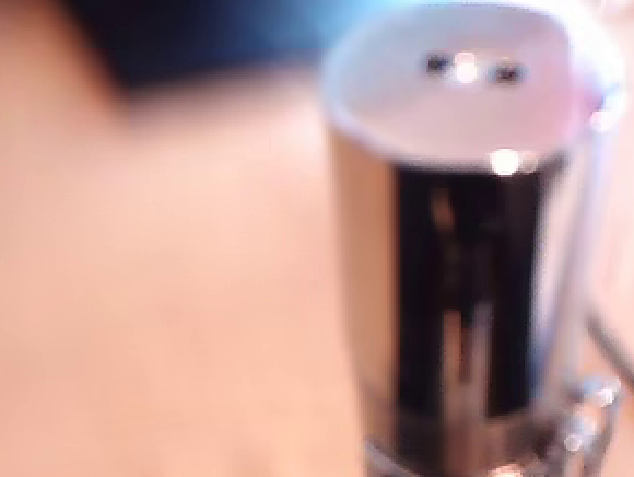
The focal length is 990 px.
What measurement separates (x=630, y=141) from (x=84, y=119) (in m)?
0.232

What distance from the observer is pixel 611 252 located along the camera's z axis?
0.377 meters

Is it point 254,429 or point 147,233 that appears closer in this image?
point 254,429

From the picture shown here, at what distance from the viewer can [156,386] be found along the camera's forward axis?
0.316 meters

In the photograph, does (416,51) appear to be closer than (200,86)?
Yes

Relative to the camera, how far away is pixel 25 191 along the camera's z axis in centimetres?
38.2

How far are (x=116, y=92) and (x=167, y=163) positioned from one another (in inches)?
1.93

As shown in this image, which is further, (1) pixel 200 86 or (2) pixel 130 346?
(1) pixel 200 86

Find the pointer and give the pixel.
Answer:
(458, 427)

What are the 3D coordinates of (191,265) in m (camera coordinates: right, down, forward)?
(-0.044, 0.010, 0.358)

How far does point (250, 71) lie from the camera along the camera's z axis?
0.447 metres

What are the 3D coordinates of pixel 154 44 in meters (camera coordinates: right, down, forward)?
(-0.069, -0.083, 0.450)

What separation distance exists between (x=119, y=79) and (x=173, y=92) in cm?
2.2

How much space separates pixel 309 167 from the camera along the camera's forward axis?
1.327 feet

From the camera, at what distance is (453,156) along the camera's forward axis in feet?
0.178

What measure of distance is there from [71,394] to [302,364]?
72 mm

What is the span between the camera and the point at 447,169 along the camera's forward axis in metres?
0.054

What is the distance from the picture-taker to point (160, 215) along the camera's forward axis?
0.377 m
